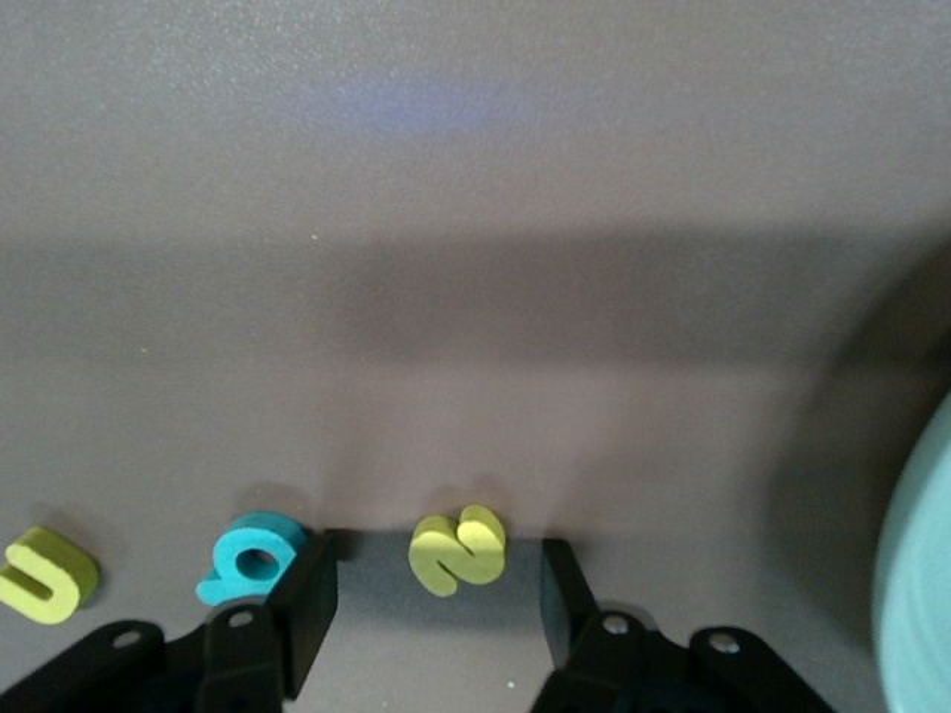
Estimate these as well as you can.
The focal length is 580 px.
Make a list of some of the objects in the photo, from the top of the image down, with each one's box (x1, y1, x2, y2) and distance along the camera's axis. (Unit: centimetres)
1. light teal round object: [874, 397, 951, 713]; 11.5 cm
2. yellow foam letter: [409, 505, 505, 597]; 14.8 cm
3. light teal round object: [196, 511, 306, 606]; 15.8 cm
4. yellow foam letter: [0, 527, 100, 624]; 16.0 cm

